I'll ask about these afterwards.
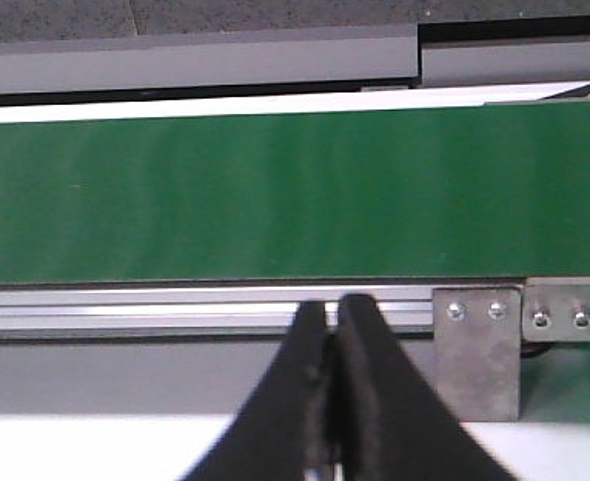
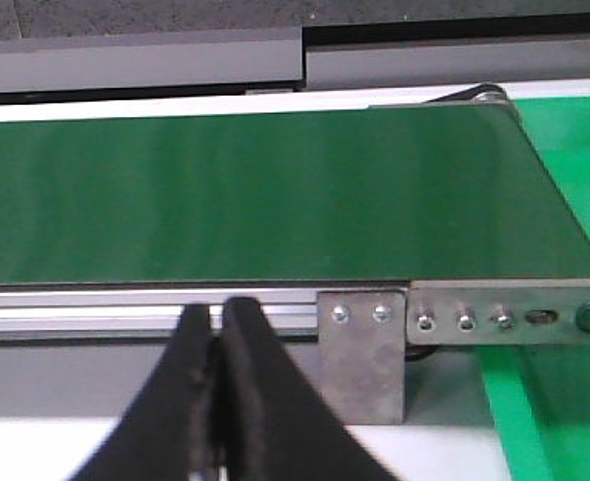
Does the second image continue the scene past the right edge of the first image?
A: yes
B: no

A

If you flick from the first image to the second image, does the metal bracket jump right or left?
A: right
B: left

B

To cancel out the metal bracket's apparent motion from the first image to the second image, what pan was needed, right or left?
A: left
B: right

A

